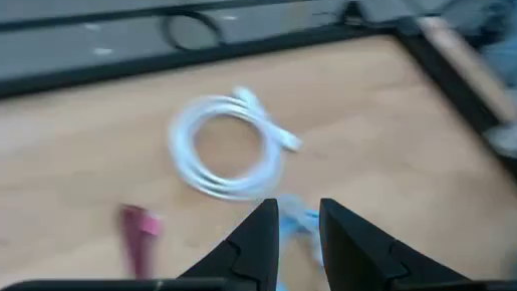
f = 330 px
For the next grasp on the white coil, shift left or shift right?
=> Left
